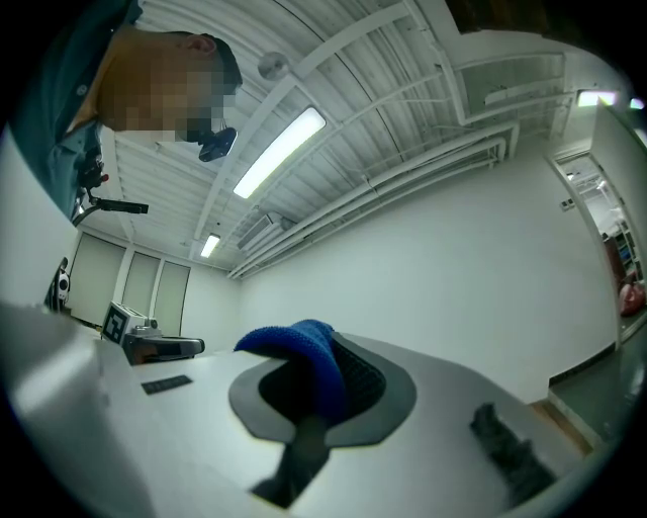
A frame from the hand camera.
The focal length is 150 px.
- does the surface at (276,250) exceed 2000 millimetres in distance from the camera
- yes
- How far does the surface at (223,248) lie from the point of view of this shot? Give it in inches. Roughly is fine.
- 126 inches
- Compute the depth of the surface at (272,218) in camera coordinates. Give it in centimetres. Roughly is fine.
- 218 centimetres
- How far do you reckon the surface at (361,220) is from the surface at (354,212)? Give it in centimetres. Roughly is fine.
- 14 centimetres
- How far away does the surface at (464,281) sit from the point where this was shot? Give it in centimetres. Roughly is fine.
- 108 centimetres
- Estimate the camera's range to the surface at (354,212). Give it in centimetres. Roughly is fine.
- 198 centimetres
